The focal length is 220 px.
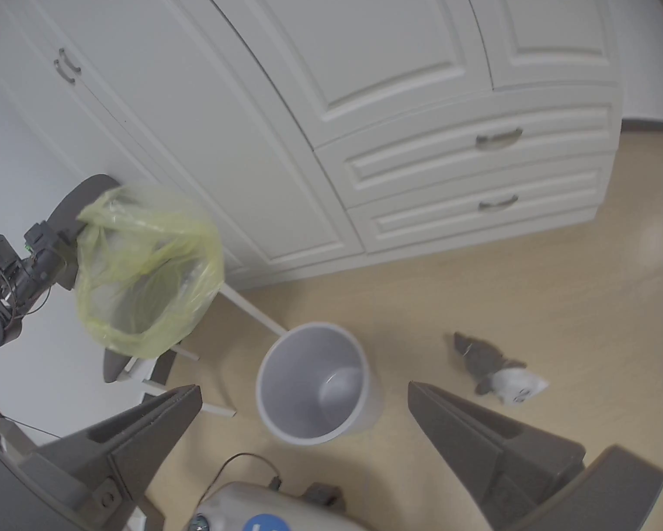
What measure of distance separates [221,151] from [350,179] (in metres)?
0.323

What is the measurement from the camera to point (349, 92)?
372 millimetres

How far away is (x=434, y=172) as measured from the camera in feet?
1.594

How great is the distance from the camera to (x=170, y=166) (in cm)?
49.5

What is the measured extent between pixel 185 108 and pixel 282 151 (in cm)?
25.2

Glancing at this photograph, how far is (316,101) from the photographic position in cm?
38.8

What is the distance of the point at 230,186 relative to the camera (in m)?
0.557

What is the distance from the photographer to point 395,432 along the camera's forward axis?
443 mm

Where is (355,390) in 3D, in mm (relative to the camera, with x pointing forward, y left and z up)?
(536, -70, -323)

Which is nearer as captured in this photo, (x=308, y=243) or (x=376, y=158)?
(x=376, y=158)

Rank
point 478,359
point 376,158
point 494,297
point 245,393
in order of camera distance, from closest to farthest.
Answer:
point 478,359 → point 376,158 → point 494,297 → point 245,393

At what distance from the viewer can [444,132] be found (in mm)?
410

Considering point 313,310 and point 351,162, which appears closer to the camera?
point 351,162

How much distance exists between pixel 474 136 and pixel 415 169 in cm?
15.0

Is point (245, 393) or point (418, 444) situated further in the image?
point (245, 393)

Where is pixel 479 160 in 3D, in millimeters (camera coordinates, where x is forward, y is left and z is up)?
(444, -342, 237)

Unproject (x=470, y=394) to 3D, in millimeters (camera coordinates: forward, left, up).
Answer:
(430, -330, -287)

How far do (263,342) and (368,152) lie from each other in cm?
69.6

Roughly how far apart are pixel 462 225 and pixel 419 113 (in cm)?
34.5

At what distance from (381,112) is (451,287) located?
0.490m

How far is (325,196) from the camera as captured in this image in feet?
1.875

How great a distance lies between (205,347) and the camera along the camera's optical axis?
0.876 metres

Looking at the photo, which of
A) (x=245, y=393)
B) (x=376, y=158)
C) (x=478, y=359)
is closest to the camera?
(x=478, y=359)
